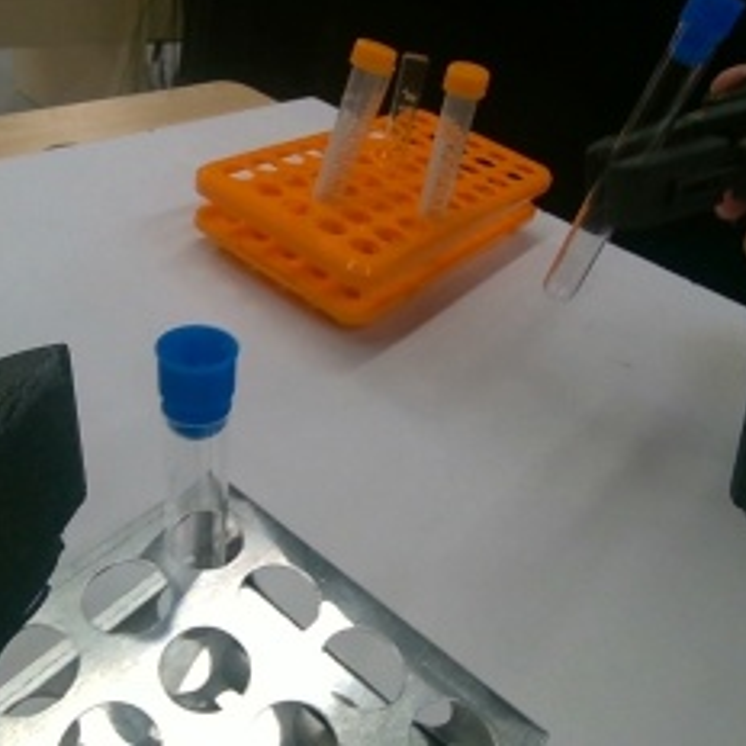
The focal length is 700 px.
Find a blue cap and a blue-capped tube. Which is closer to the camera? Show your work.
Blue cap: pixel (194, 348), depth ≈ 14.2 cm
Blue-capped tube: pixel (712, 14), depth ≈ 21.5 cm
Comparison: 14.2 < 21.5
Answer: blue cap
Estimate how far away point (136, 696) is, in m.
0.14
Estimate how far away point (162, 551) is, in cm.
16.2
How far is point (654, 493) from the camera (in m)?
0.33
